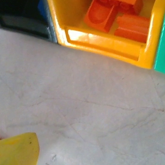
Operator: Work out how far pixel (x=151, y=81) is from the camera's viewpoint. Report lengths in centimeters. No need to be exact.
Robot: about 21 cm
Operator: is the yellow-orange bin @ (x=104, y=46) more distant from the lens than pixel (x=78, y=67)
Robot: no
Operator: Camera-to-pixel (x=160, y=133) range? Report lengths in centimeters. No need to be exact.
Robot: about 20 cm
